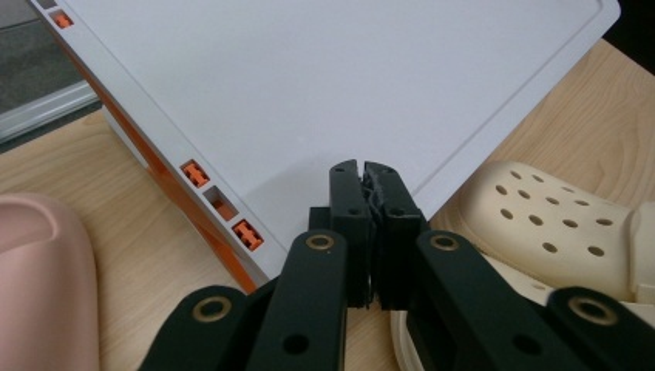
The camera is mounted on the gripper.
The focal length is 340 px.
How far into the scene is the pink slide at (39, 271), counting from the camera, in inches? approximately 7.7 in
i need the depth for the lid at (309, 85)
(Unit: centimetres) approximately 12.7 cm
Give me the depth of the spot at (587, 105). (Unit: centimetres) approximately 40.2 cm
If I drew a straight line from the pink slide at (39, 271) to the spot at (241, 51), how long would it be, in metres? approximately 0.182 m
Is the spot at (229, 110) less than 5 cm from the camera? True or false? false
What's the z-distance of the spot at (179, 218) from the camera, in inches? approximately 10.7 in
